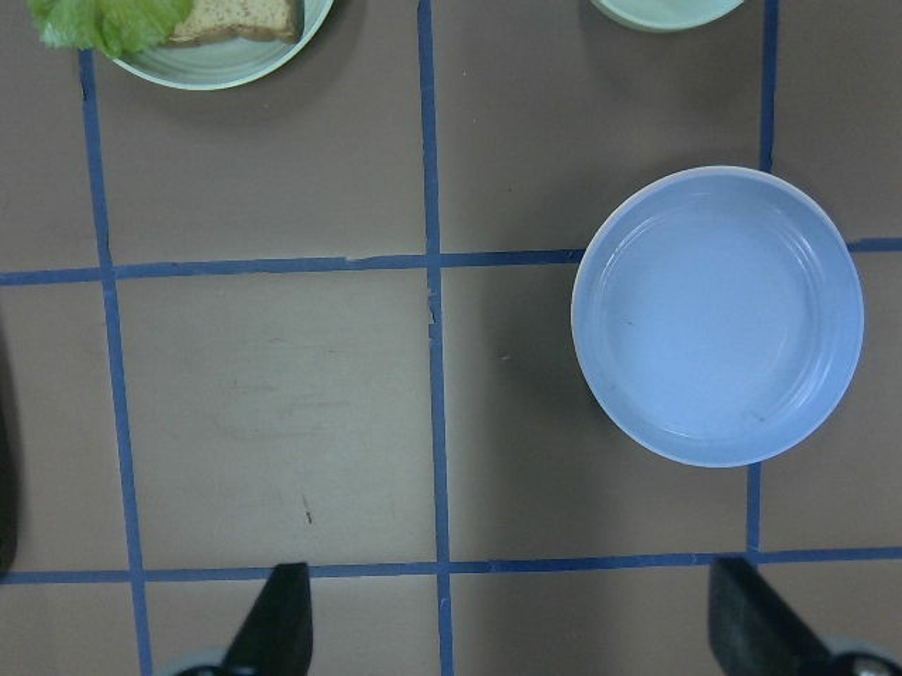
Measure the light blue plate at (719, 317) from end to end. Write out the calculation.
Real size ≈ 20.9 cm
Endpoints: (652, 185), (784, 450)
Size in pixels = √((784 − 652)² + (450 − 185)²) = 296 px
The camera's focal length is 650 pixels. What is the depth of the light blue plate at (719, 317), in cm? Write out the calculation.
Distance = focal length × real size / size in pixels = 650 × 20.9 / 296 = 45.9 cm
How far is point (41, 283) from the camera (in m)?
0.48
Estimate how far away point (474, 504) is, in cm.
50.0
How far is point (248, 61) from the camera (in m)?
0.45
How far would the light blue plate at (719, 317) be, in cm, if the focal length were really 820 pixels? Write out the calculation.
Distance = focal length × real size / size in pixels = 820 × 20.9 / 296 = 57.9 cm
